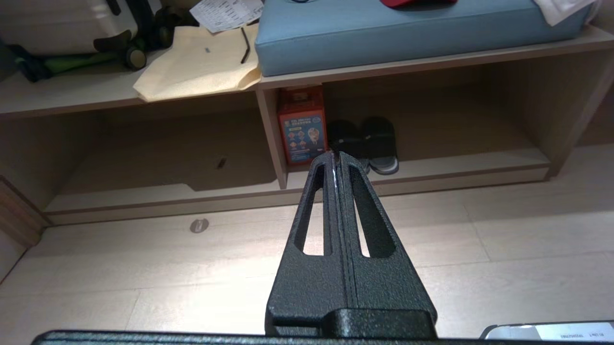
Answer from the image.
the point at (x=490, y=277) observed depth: 761mm
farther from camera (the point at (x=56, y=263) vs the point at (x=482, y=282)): the point at (x=56, y=263)
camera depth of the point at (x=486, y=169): 920mm
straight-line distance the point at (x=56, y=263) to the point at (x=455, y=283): 1137mm
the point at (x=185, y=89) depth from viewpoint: 701mm
